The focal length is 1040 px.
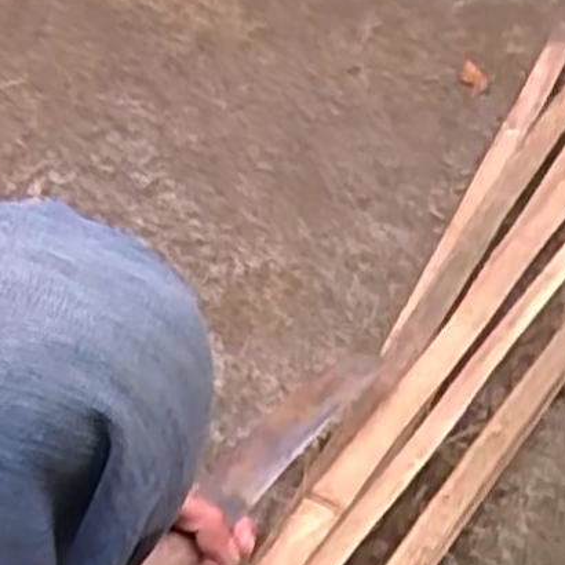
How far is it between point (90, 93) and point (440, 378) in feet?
1.607

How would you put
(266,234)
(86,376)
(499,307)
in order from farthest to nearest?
1. (266,234)
2. (499,307)
3. (86,376)

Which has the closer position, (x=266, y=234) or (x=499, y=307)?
(x=499, y=307)

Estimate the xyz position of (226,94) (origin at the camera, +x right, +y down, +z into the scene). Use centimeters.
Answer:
(-5.7, -18.7, 105.2)

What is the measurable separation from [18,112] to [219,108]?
0.197 m

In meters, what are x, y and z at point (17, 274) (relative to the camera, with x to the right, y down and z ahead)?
(-0.071, -0.002, 0.276)

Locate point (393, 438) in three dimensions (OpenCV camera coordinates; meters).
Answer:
(0.077, 0.110, 0.727)

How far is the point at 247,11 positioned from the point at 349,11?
111 mm

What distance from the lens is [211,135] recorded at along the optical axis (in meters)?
1.000

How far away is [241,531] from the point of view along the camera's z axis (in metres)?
0.586

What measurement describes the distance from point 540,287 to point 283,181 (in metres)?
0.260

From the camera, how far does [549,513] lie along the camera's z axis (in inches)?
28.02

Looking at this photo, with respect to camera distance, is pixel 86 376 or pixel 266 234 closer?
pixel 86 376

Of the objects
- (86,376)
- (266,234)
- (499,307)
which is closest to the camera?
(86,376)

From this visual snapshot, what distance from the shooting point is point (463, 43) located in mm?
1123

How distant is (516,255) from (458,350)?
0.120m

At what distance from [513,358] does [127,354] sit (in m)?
0.572

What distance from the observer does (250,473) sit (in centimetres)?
62.1

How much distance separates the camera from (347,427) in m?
0.727

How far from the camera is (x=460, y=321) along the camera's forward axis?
0.799 m

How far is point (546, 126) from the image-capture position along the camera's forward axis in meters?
0.991

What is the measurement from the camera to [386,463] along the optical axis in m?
0.687
